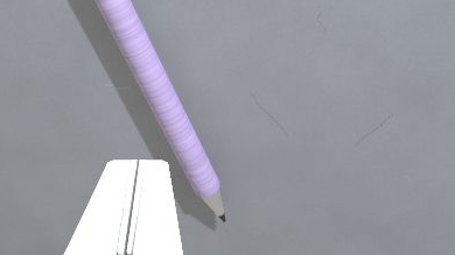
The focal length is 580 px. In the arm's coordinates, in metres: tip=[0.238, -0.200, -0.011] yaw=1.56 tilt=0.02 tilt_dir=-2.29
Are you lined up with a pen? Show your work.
Pen: at (139, 52)
Spot straight below the gripper: (151, 87)
Gap right in the picture ≈ -0.003 m
Gap up in the picture ≈ 0.013 m
Picture right, in the arm's axes = (cos(yaw), sin(yaw)) = (cos(1.56), sin(1.56)) = (0.011, 1.000)
Picture up, in the arm's axes = (-sin(yaw), cos(yaw)) = (-1.000, 0.011)
Move = gap right · picture right + gap up · picture up = -0.003 · (0.011, 1.000) + 0.013 · (-1.000, 0.011) = (-0.013, -0.003) m
New position = tip + move = (0.238, -0.200) + (-0.013, -0.003) = (0.225, -0.203) m
Length of the move = √((-0.013)² + (-0.003)²) = 0.013 m
Lined up (within 0.02 m)? 0.013 < 0.02, so yes
